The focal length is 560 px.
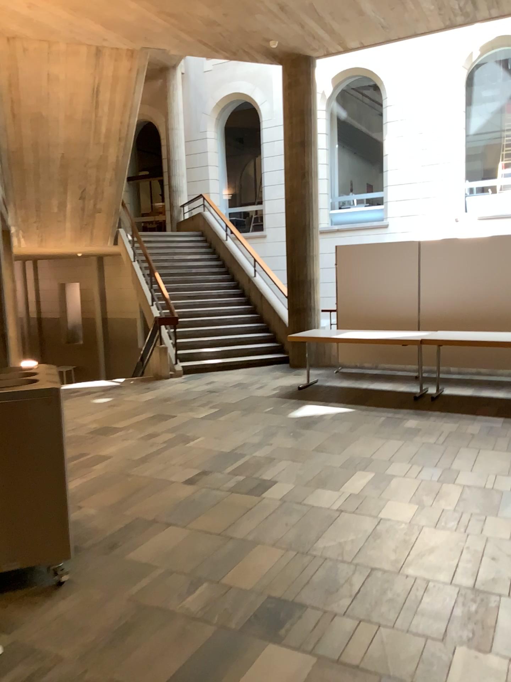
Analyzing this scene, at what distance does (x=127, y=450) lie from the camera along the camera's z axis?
4.94m

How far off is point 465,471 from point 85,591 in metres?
2.77

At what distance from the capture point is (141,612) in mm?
2557

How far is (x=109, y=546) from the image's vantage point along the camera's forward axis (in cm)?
320

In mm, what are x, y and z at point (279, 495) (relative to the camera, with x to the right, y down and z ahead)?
(171, 1104, 3855)

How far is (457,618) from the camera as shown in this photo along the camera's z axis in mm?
2449

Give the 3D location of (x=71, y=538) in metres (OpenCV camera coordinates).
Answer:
(-1.07, 1.20, 3.31)

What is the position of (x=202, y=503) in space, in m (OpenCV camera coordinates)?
(-0.35, 1.13, 3.76)

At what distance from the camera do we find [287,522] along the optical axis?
3.45m

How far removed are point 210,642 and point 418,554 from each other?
1250 millimetres

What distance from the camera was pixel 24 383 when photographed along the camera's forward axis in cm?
301

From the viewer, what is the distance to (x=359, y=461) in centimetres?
446

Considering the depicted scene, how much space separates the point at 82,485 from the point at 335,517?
1887 mm

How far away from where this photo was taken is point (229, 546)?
3.17 m

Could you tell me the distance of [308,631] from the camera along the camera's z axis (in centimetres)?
240
